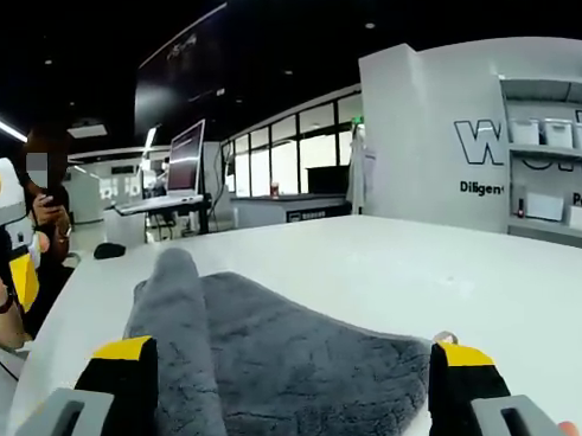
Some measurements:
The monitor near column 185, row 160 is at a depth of 0.80 metres.
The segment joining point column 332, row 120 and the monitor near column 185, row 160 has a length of 3.72 metres.
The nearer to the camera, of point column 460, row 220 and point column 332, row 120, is point column 460, row 220.
